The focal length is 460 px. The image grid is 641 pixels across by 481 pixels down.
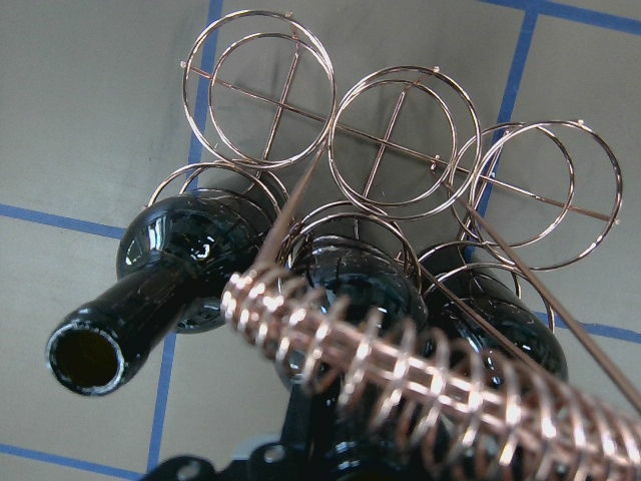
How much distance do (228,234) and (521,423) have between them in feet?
0.521

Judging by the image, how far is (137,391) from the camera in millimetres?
429

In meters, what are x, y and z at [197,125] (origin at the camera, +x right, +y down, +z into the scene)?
(-0.104, -0.090, 0.374)

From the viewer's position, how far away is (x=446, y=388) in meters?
0.109

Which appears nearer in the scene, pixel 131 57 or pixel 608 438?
pixel 608 438

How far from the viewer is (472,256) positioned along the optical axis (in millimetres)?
371

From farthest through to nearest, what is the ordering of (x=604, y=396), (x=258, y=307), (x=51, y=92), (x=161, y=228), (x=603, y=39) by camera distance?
1. (x=604, y=396)
2. (x=51, y=92)
3. (x=603, y=39)
4. (x=161, y=228)
5. (x=258, y=307)

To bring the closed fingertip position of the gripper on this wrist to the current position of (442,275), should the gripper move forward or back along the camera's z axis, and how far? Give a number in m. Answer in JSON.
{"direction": "forward", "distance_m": 0.133}

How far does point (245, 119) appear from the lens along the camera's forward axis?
1.220ft

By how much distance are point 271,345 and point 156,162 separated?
11.69 inches

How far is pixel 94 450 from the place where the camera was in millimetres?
445

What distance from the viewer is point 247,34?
1.174 feet

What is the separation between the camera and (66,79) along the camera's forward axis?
0.370 metres

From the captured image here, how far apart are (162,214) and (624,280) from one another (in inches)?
14.62

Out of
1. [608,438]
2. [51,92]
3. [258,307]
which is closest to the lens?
[608,438]

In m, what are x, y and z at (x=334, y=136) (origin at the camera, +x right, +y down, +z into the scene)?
(0.006, -0.081, 0.371)

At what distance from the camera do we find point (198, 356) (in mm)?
419

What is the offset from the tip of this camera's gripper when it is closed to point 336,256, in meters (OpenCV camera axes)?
(-0.007, -0.052, 0.045)

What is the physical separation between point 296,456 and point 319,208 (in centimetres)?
27.3

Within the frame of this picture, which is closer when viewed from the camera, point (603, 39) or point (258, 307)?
point (258, 307)

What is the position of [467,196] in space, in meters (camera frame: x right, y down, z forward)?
(0.114, -0.033, 0.376)

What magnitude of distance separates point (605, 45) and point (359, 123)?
19.5cm

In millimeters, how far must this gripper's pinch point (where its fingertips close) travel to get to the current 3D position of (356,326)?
30

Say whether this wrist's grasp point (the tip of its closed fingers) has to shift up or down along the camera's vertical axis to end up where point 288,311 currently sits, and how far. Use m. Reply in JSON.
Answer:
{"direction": "up", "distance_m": 0.040}

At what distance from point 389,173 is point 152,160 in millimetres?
195

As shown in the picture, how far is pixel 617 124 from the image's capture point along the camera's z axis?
36.1 cm

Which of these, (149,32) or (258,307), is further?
(149,32)
